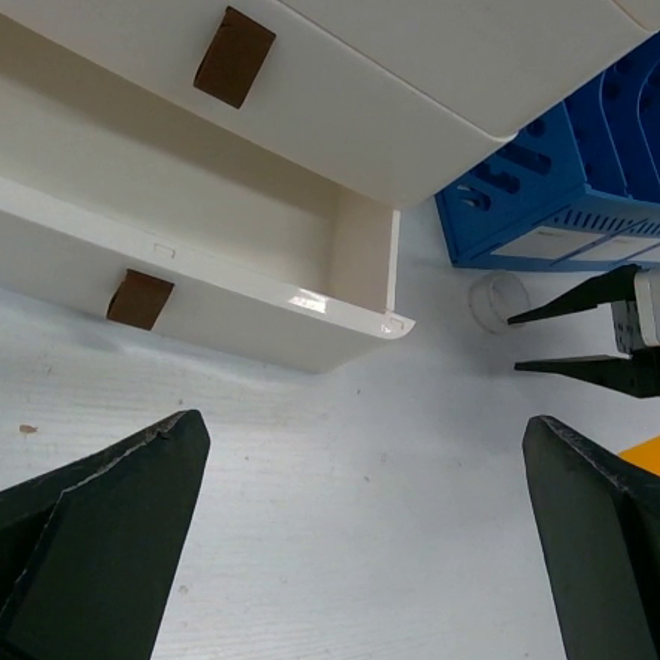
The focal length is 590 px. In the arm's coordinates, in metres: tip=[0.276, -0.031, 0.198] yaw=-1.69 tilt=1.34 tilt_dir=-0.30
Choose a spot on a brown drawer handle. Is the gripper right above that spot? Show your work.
Brown drawer handle: at (240, 45)
Going straight down, the gripper lands at: (151, 508)
Gap right in the image ~ -0.029 m (measured parallel to the ground, though from here the point appears right of the landing spot)
Gap up in the image ~ 0.159 m
Image right, in the arm's axes = (cos(yaw), sin(yaw)) = (cos(-1.69), sin(-1.69)) = (-0.119, -0.993)
Image up, in the arm's axes = (-sin(yaw), cos(yaw)) = (0.993, -0.119)
Move = gap right * image right + gap up * image up = -0.029 * (-0.119, -0.993) + 0.159 * (0.993, -0.119) = (0.161, 0.010) m
Target = tip + move = (0.276, -0.031) + (0.161, 0.010) = (0.437, -0.021) m
Length of the move = sqrt(0.161**2 + 0.010**2) = 0.161 m
Lined up (within 0.02 m)? 0.161 >= 0.02, so no
